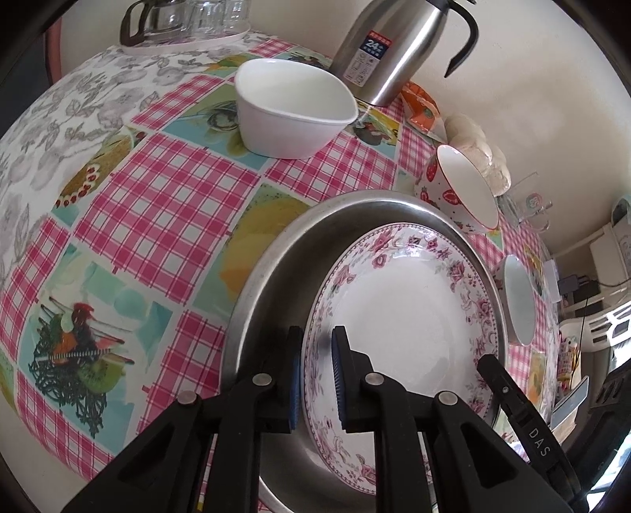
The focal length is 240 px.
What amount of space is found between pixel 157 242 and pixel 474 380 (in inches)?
10.59

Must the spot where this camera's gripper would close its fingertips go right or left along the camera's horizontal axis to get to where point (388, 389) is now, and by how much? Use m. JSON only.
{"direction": "right", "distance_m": 0.024}

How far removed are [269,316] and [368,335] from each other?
0.229 feet

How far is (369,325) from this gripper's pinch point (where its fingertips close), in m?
0.04

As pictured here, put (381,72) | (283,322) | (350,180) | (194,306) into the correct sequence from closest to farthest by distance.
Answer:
(283,322), (194,306), (350,180), (381,72)

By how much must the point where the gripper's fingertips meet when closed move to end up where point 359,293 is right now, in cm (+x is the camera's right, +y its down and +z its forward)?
(2.8, -2.1, 1.4)

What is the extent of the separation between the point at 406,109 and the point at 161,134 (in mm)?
370

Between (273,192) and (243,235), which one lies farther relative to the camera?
(273,192)

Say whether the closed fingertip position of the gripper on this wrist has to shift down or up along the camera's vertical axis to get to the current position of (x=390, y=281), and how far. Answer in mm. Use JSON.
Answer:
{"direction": "up", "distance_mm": 28}

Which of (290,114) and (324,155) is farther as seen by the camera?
(324,155)

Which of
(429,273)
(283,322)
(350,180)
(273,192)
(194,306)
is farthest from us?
(350,180)

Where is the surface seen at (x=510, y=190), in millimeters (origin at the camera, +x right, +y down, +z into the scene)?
(422, -174, 371)

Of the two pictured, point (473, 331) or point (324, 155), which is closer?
point (473, 331)

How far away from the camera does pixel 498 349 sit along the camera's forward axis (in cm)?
15.9

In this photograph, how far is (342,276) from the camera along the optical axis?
12.9cm

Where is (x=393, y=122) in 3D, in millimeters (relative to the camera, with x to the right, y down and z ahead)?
(124, -235, 314)

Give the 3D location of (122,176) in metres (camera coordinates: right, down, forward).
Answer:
(-0.162, -0.080, 0.144)

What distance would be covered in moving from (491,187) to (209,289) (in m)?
0.47

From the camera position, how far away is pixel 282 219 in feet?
0.61

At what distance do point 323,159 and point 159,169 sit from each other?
0.16 metres

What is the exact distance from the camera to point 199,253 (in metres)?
0.15

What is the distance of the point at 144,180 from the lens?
0.15 meters

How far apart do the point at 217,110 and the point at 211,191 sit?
114 millimetres

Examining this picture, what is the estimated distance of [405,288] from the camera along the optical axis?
0.16 metres

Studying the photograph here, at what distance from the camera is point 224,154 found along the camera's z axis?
18.6cm

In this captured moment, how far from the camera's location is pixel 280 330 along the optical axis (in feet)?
0.34

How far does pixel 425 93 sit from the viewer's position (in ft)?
1.08
